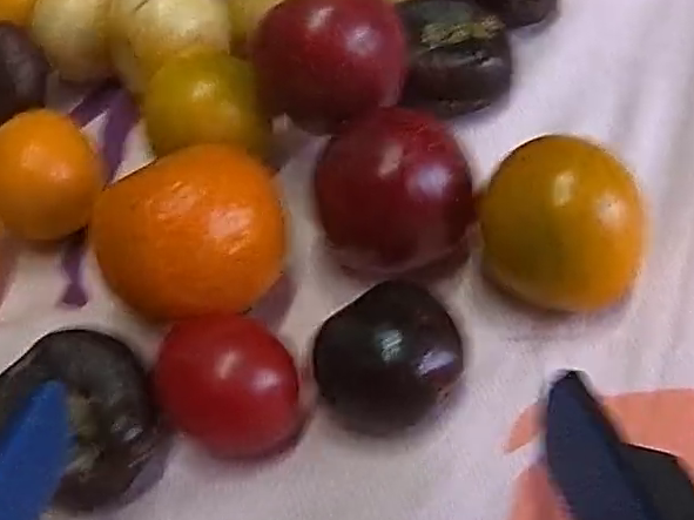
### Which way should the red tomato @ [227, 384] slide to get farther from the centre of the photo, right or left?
Left

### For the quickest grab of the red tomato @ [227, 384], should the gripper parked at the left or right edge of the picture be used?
Left

